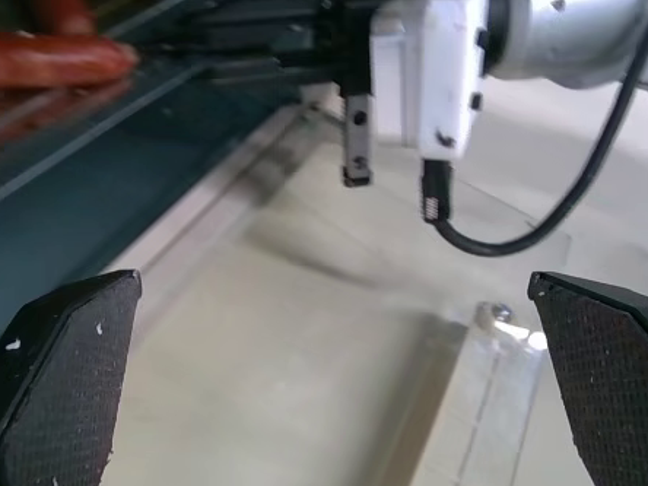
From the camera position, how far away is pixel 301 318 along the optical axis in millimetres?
255

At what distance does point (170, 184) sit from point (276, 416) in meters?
0.115

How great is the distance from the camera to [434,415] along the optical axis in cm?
23.6

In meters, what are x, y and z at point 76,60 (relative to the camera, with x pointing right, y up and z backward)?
(-0.088, 0.065, -0.199)

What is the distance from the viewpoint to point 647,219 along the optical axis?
0.395 meters

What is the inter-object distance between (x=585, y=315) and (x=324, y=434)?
0.158m

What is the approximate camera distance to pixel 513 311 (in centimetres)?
29.8

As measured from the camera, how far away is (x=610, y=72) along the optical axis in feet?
0.804

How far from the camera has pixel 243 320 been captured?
245 millimetres

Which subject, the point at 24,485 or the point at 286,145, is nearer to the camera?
the point at 24,485

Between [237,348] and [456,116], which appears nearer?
[456,116]

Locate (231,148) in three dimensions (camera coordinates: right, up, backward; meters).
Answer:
(-0.045, 0.046, -0.279)

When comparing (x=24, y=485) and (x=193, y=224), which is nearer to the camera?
(x=24, y=485)

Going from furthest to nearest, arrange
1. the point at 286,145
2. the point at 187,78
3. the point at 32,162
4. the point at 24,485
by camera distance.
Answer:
the point at 286,145 > the point at 187,78 > the point at 32,162 > the point at 24,485

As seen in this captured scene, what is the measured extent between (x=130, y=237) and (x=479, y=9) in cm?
15.7

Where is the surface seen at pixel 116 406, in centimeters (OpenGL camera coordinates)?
(-3.3, -2.6, -8.9)

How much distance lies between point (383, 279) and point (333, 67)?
10.6 cm

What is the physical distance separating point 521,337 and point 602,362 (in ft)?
0.709

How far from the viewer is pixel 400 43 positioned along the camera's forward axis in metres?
0.174

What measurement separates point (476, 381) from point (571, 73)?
0.453 feet

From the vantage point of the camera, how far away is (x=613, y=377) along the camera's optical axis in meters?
0.080

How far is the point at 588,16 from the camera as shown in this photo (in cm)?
22.4

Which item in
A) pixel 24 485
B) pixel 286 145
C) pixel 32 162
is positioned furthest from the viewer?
pixel 286 145
